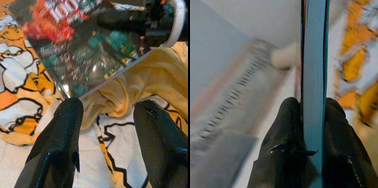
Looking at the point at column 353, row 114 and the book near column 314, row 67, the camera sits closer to the book near column 314, row 67.
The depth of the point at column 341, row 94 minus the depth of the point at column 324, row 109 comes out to 12 in.
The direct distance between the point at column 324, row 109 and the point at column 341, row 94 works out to 13 in.
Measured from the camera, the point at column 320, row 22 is 3 in away.
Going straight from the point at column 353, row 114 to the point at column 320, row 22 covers 10 in.
